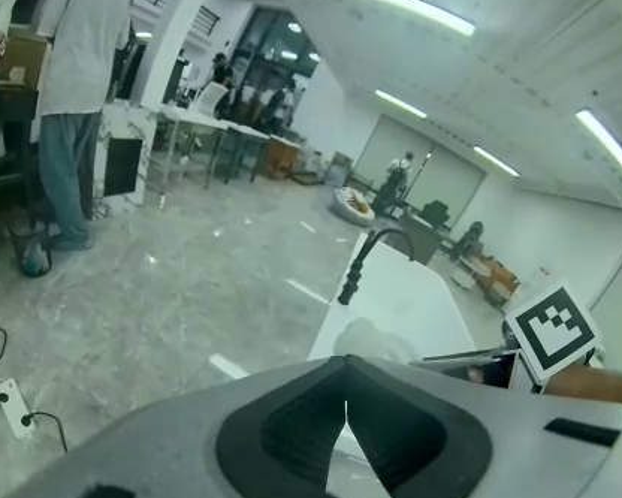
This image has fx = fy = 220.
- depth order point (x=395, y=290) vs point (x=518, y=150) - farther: Point (x=518, y=150)
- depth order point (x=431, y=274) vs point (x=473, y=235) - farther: Point (x=473, y=235)
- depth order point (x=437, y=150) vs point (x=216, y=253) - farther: Point (x=437, y=150)
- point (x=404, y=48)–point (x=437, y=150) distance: 2.55 metres
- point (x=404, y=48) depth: 2.50 metres
